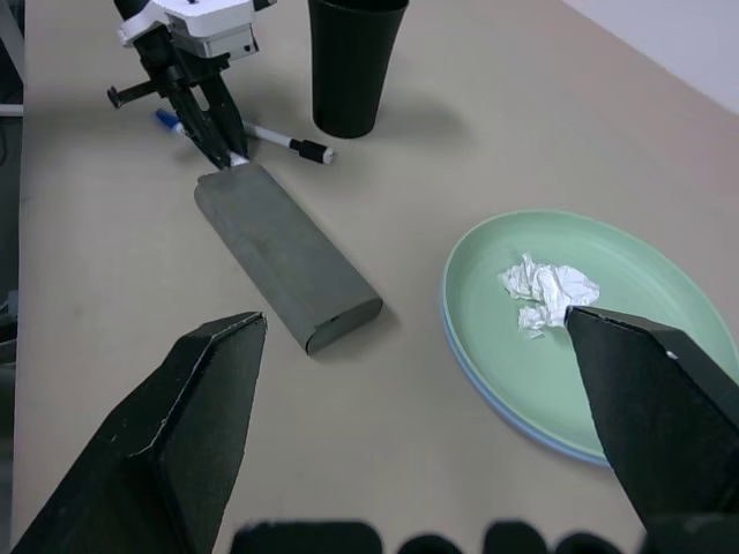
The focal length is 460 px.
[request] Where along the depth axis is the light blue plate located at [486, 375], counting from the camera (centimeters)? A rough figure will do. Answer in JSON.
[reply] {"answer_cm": 27}
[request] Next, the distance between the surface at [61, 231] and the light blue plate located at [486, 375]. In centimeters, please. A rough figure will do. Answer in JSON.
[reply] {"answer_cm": 30}
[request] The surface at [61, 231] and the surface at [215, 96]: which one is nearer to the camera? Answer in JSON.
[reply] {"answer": "surface at [61, 231]"}
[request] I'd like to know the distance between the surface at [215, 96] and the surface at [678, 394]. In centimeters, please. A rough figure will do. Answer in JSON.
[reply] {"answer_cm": 37}
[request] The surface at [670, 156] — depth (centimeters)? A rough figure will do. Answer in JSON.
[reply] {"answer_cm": 48}
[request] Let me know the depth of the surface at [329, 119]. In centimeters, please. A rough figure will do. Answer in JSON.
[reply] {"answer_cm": 41}
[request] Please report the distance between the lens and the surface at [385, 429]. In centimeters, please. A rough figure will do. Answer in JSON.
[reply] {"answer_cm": 25}
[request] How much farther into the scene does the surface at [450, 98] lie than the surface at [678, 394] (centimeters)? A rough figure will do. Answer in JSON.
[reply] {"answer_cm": 42}
